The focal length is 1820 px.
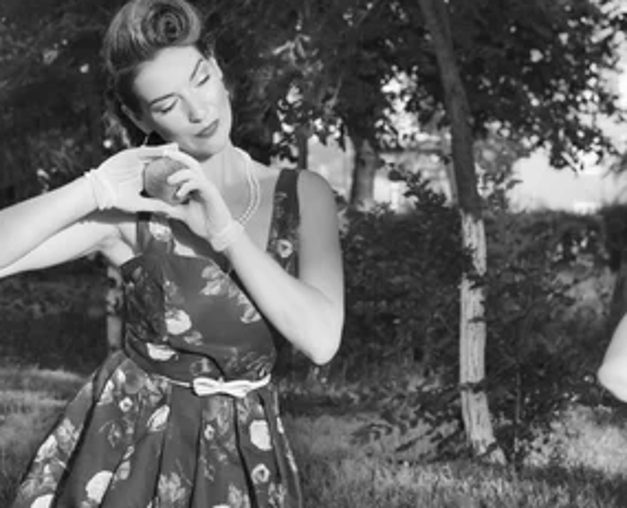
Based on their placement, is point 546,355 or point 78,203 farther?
point 546,355

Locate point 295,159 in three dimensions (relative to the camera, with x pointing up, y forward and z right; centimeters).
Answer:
(64, 1245, -12)

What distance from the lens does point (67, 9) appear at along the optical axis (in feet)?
46.5

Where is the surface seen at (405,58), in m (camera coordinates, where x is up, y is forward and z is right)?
(1.37, 12.83, 0.65)

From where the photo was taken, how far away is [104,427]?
15.3 ft

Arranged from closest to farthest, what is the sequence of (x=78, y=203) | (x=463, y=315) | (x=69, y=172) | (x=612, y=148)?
(x=78, y=203) → (x=463, y=315) → (x=612, y=148) → (x=69, y=172)

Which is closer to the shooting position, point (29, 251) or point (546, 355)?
point (29, 251)

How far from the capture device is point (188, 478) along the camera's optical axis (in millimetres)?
4609

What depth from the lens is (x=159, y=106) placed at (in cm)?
450

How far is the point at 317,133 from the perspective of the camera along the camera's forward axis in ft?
37.1

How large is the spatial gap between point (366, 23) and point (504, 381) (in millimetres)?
3045

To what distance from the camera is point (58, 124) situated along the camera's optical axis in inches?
683

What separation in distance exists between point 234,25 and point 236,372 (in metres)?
6.66

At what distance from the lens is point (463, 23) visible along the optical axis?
12467mm

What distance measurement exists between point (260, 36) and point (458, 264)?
78.4 inches

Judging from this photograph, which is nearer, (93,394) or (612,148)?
(93,394)

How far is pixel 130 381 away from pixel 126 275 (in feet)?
0.89

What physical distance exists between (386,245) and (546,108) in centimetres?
356

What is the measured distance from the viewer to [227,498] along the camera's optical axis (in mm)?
4611

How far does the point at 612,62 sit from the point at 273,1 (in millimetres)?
4797

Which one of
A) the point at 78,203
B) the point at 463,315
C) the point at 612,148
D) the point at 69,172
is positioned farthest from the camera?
the point at 69,172

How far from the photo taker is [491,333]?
10.1 meters

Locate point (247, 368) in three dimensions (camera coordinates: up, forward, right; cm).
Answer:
(-29, 466, -17)
